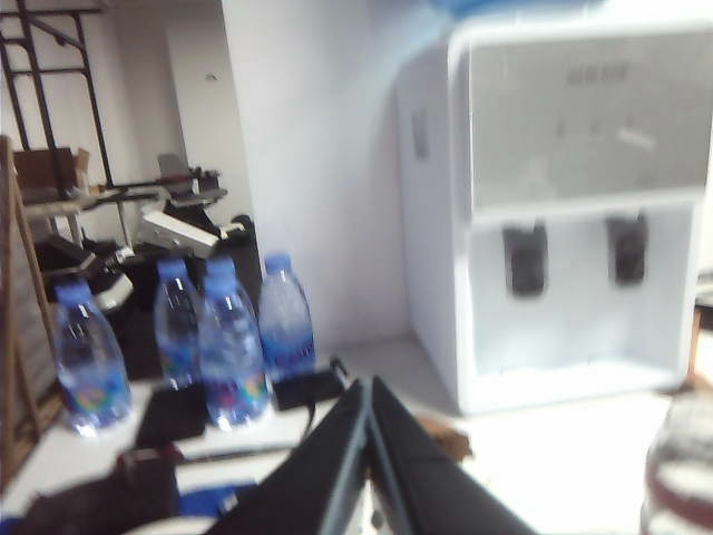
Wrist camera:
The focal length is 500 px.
Quick one: depth of the surface at (646, 368) in cm?
56.5
How much distance separates the camera from the bottle near (681, 467) in cm?
29.0
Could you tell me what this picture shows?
A cluttered white tabletop holds several clear bottles with blue caps and a white water dispenser, with a dark gripper in the foreground and equipment in the background.
From the camera's point of view, is the dispenser near (568, 222) more than 120 centimetres away?
No
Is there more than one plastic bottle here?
Yes, there is.
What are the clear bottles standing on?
A white tabletop.
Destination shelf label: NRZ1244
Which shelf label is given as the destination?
The destination shelf label is NRZ1244.
